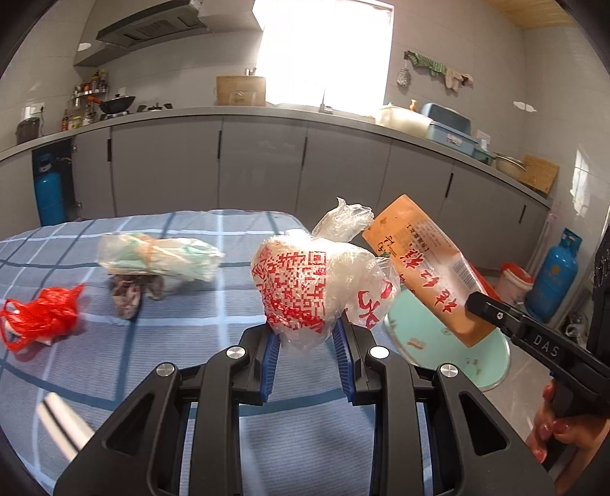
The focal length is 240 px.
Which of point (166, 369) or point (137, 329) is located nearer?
point (166, 369)

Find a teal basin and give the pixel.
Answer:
(449, 351)

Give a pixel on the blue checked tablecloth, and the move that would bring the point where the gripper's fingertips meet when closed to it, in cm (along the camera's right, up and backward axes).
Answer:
(191,343), offset (-11.1, -5.6, -6.7)

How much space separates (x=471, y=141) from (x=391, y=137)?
0.738 metres

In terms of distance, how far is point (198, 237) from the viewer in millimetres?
375

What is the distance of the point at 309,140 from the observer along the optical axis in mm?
1053

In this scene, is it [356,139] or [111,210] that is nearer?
[356,139]

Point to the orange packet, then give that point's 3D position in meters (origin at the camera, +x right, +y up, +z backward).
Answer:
(426, 268), at (0.108, -0.015, -0.190)

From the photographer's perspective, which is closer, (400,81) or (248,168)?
(248,168)

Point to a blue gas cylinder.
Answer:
(556, 274)

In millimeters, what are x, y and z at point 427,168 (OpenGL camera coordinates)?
(658, 445, -1095)

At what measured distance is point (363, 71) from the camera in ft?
4.280

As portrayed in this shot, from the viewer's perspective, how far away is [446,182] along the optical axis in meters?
1.126

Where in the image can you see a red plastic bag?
[38,317]

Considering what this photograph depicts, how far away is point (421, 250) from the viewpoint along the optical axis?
0.193 m

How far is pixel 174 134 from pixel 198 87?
687 millimetres

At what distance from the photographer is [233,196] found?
1187mm

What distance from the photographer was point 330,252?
0.108 metres

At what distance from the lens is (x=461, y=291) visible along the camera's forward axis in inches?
6.82

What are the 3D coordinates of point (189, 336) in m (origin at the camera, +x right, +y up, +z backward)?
(-0.117, -0.086, -0.205)

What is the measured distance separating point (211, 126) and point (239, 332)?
3.726 feet

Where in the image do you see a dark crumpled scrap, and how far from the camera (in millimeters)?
(134,294), 210 millimeters

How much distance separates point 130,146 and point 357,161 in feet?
4.307
